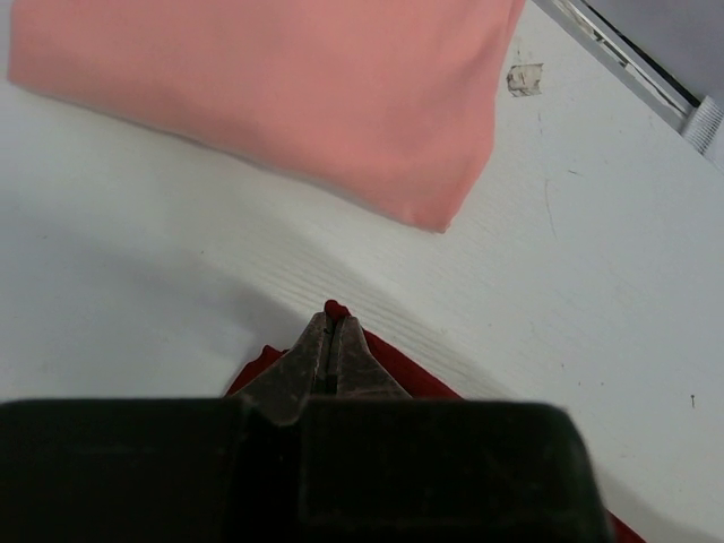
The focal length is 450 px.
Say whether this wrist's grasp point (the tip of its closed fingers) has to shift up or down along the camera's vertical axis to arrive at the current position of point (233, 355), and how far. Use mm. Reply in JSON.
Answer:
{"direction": "down", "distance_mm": 24}

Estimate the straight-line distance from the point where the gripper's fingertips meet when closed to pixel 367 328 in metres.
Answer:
0.103

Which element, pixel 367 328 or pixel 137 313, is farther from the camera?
pixel 367 328

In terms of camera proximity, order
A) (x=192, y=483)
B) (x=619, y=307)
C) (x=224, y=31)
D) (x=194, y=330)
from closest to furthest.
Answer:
(x=192, y=483) → (x=224, y=31) → (x=194, y=330) → (x=619, y=307)

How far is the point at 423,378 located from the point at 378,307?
5.0 cm

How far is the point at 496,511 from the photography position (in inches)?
1.16

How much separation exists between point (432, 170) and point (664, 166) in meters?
0.214

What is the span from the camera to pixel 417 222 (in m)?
0.252

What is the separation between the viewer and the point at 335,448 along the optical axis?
0.033m

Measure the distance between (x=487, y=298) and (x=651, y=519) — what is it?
211 millimetres

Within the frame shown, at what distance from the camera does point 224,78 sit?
199mm

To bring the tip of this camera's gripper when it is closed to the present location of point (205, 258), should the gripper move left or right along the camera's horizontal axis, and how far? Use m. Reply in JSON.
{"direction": "left", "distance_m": 0.070}

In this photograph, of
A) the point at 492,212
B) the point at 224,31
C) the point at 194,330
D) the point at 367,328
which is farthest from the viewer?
the point at 492,212

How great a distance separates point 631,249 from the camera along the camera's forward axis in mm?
314

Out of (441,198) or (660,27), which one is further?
(660,27)

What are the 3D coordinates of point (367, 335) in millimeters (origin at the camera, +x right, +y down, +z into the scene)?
(8, 33, 250)

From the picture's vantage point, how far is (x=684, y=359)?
1.076 ft

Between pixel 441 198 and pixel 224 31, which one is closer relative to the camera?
pixel 224 31

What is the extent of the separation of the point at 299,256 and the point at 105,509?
0.212 metres

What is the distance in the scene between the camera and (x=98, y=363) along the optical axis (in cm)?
20.9

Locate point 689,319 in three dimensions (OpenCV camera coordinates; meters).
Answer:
(0.253, 0.033, 0.330)

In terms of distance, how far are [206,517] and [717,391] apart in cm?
42.7

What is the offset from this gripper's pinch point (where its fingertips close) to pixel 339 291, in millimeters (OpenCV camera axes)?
(-2, -8, 97)

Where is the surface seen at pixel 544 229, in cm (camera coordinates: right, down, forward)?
(12.6, -3.1, 29.0)

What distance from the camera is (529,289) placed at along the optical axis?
0.286 m

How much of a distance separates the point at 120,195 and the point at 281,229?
0.079 m

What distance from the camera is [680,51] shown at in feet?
1.089
